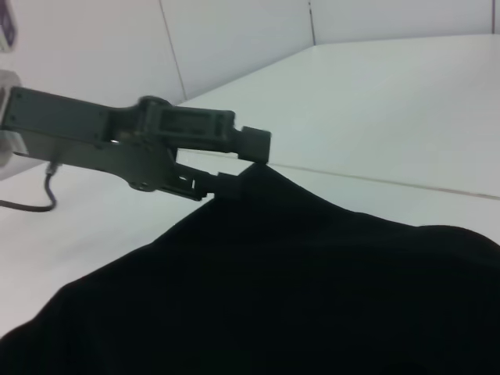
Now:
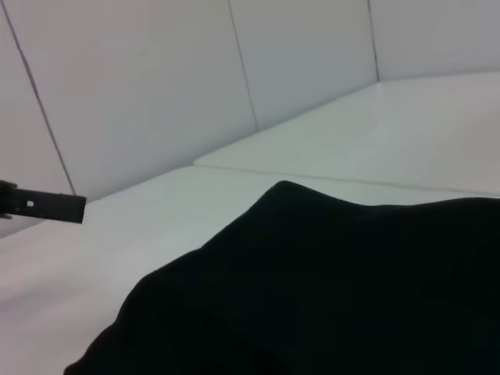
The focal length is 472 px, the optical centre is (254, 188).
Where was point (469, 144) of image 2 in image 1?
[394, 123]
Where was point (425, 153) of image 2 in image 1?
[350, 132]
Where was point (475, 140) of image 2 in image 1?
[401, 118]
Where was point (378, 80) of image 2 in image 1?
[314, 43]
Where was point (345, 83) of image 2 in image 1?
[280, 46]
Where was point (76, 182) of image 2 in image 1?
out of view
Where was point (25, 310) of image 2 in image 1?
out of view
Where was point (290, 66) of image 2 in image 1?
[220, 27]
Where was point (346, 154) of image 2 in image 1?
[272, 131]
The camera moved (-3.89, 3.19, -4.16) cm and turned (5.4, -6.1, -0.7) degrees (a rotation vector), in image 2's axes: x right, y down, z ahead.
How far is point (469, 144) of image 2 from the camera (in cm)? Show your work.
In image 1: (394, 123)
Lens distortion: small
Corrected for the turn = (394, 123) rotated by (-5.4, 6.1, 0.7) degrees = (450, 168)
Disparity in y = 168 − 144 = 24 px
Pixels from centre = 168 − 188 = -20 px
Depth = (focal length × move down − pixels from centre × move ahead) / disparity = (472 × 3.19 − (-20) × (-4.16)) / 24 = (1505.68 − 83.2) / 24 = 1422.48 / 24 = 59.3 cm
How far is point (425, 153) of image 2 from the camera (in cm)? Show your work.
In image 1: (350, 132)
Lens distortion: small
Corrected for the turn = (350, 132) rotated by (-5.4, 6.1, 0.7) degrees = (403, 177)
Disparity in y = 177 − 153 = 24 px
Pixels from centre = 177 − 188 = -11 px
Depth = (focal length × move down − pixels from centre × move ahead) / disparity = (472 × 3.19 − (-11) × (-4.16)) / 24 = (1505.68 − 45.76) / 24 = 1459.92 / 24 = 60.8 cm
